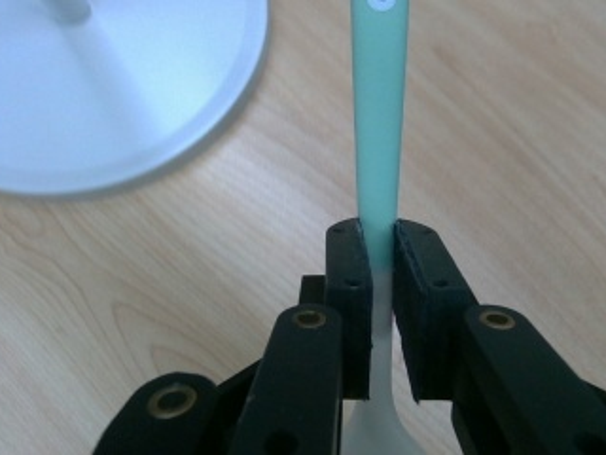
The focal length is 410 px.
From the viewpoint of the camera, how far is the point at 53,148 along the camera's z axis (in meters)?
0.22

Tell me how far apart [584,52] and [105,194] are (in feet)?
0.94

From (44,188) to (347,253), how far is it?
0.19 m

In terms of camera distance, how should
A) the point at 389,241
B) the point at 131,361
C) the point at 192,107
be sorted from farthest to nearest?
the point at 192,107, the point at 131,361, the point at 389,241

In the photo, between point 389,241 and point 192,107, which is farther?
point 192,107

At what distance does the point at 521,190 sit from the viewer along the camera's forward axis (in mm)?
215

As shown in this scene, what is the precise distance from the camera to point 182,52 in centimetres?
22.9

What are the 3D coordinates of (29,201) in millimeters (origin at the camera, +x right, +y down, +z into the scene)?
(-138, -13, 221)

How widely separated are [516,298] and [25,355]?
0.788ft

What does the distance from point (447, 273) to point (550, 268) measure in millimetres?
164

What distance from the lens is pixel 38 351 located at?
204 millimetres

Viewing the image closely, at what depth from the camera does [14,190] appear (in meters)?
0.21

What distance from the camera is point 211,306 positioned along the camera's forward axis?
0.677 feet

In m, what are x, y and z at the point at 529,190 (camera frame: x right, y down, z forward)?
(0.125, -0.020, 0.215)

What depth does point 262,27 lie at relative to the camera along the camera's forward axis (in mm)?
231

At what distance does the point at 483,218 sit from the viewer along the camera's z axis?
0.21 m

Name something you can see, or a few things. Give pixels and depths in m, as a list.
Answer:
- utensil [377,114]: 0.084 m
